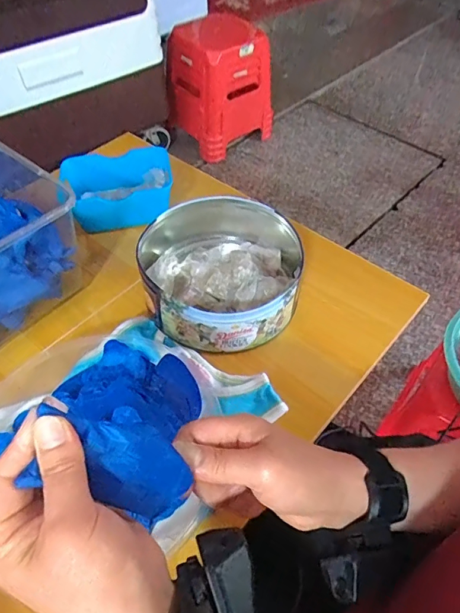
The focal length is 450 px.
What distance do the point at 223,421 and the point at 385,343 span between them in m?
0.267

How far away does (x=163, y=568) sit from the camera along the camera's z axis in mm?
255

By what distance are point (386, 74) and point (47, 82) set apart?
3.941ft

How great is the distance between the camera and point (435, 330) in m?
1.052

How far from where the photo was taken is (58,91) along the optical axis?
3.757 feet

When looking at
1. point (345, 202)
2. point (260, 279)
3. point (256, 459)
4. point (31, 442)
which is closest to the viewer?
point (31, 442)

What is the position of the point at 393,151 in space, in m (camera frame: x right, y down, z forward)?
(0.552, -0.522, 1.501)

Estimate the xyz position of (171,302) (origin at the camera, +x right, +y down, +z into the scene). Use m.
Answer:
(-0.061, -0.005, 0.463)

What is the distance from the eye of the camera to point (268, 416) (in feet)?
1.483

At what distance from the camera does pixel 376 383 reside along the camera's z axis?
0.993 meters

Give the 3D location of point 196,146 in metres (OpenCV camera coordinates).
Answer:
(-0.113, -0.540, 1.506)

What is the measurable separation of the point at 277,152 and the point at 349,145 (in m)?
0.241

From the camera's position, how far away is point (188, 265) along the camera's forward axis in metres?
0.536

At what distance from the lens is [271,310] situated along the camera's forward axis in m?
0.469

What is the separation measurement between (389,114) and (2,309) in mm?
1511

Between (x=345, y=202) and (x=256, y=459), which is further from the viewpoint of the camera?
(x=345, y=202)

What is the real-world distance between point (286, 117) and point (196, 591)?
157.9cm

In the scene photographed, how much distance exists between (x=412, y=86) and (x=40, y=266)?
1.615m

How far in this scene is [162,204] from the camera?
58.2 centimetres

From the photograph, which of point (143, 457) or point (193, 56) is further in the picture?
point (193, 56)

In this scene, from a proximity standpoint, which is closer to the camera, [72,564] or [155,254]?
[72,564]

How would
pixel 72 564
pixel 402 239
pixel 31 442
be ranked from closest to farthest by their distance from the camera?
1. pixel 72 564
2. pixel 31 442
3. pixel 402 239

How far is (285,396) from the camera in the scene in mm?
475
